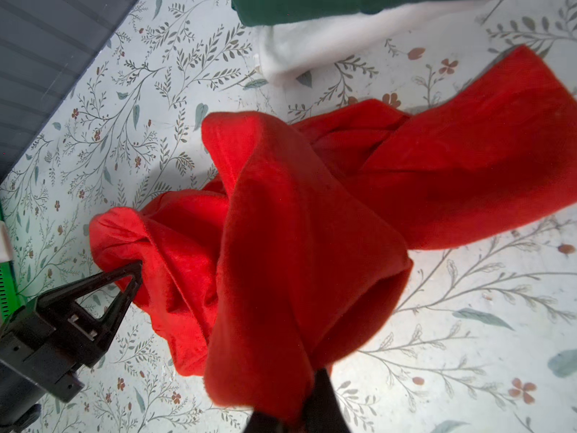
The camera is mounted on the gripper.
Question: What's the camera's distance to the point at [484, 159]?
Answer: approximately 16.0 centimetres

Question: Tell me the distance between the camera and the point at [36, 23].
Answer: approximately 35.8 centimetres

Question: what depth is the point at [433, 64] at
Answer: approximately 18.1 centimetres

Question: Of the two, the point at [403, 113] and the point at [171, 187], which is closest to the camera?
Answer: the point at [403, 113]

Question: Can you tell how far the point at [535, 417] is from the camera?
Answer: approximately 15.2 centimetres

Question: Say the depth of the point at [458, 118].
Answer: approximately 16.7 centimetres

